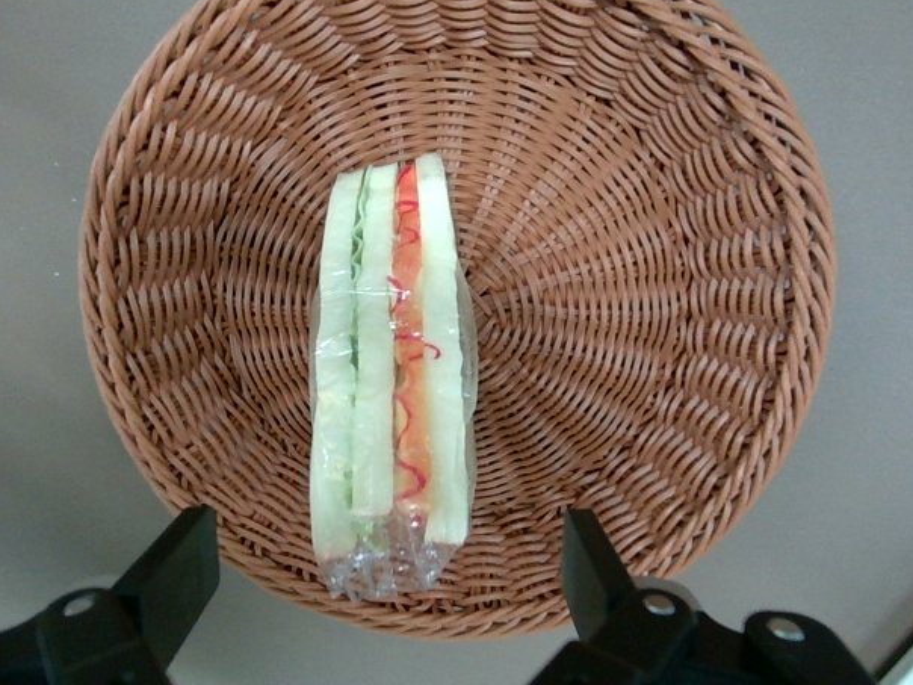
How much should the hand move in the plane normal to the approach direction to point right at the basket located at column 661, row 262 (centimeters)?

Go 11.1 centimeters right and 6.6 centimeters up.

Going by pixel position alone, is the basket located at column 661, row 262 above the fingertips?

Yes.

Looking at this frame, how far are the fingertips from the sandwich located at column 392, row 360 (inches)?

It measures 2.0 inches.

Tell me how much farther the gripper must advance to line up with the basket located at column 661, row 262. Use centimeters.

About 10.4 centimeters, forward only.

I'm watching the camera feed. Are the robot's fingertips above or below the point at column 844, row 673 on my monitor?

In the photo, the robot's fingertips are above the point at column 844, row 673.

